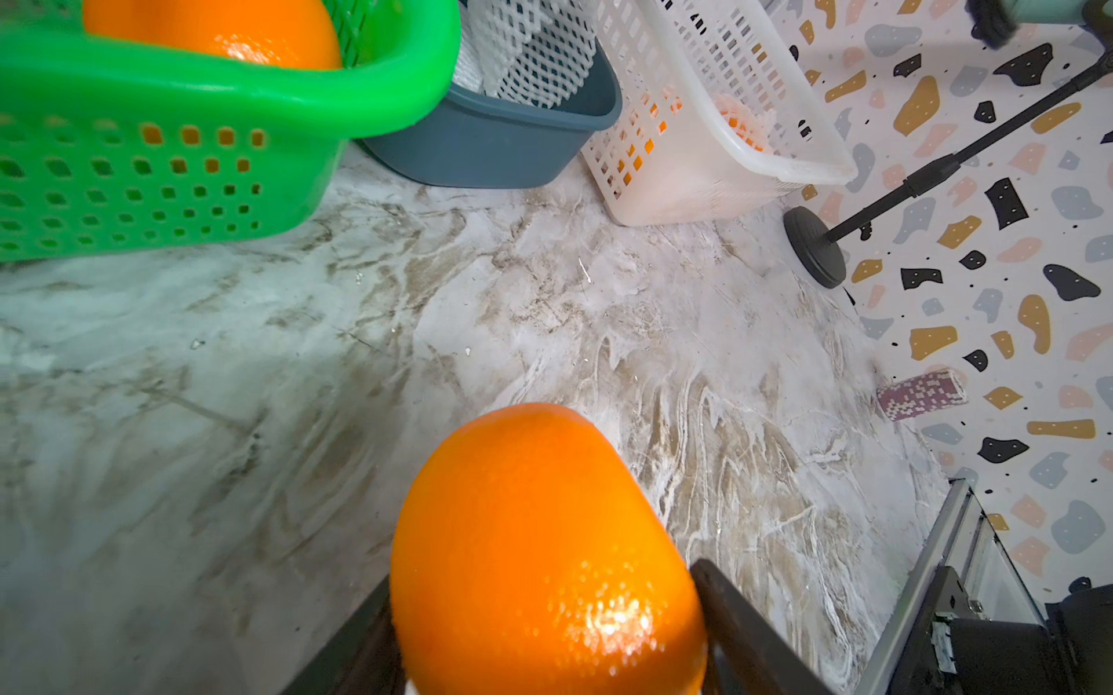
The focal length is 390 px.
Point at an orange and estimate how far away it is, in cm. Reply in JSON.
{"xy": [542, 554], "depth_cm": 6.9}
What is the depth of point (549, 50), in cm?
21.6
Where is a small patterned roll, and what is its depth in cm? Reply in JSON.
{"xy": [921, 395], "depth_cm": 43.0}
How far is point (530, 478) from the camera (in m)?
0.076
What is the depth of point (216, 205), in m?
0.125
